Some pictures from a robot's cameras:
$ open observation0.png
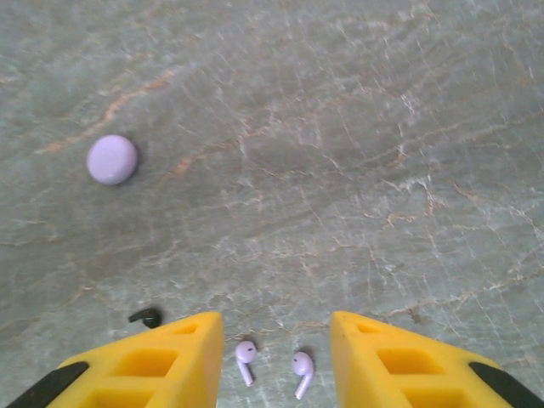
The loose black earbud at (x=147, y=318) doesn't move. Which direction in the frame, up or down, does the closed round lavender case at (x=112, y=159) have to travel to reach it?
down

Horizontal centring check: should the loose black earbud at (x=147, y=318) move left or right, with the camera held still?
right

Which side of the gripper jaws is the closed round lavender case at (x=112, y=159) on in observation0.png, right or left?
left

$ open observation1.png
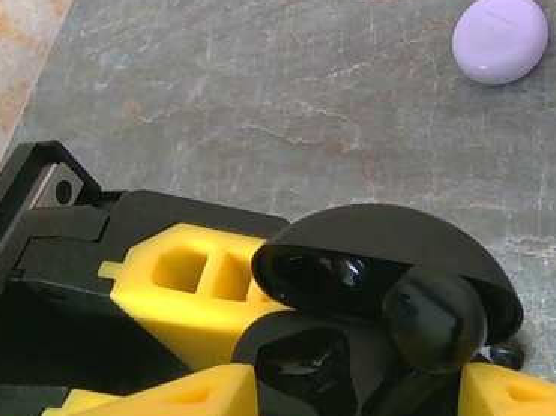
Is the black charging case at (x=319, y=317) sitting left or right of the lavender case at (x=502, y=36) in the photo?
left

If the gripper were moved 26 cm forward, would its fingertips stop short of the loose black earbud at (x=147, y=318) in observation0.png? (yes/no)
no

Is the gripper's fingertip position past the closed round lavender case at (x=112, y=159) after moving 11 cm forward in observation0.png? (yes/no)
no

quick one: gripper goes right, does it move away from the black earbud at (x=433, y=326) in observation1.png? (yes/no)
no

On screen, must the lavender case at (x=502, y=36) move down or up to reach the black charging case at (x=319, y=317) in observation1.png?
down

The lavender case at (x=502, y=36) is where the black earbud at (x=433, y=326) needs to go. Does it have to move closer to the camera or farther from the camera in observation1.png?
farther

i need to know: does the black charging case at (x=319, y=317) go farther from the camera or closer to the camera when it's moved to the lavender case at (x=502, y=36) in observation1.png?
farther

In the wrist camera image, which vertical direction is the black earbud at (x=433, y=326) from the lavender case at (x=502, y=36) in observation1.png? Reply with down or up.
down

